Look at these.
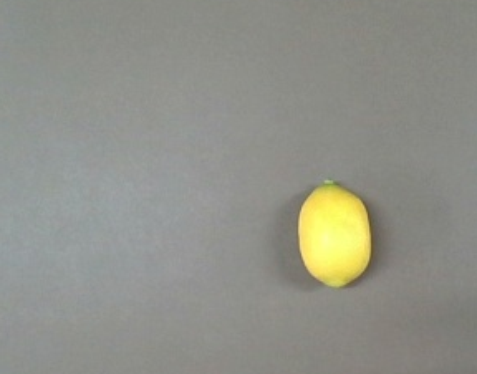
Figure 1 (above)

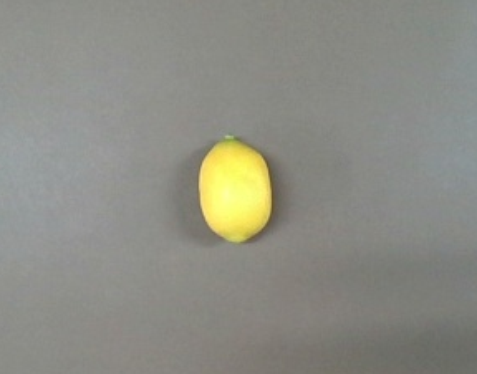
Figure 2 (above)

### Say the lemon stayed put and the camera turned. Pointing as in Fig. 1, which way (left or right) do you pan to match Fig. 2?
right

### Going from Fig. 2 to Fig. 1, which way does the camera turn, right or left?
left

